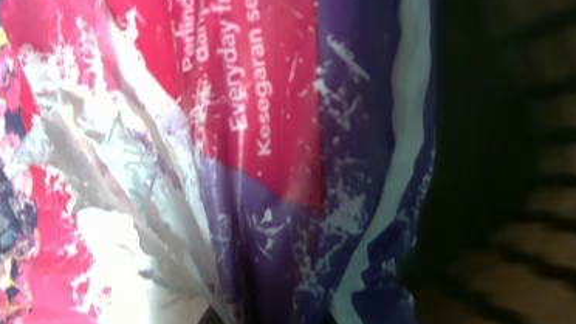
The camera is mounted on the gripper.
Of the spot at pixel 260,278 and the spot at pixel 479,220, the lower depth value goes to the spot at pixel 260,278.
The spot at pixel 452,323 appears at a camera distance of 249 mm.
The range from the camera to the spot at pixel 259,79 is 78 mm.
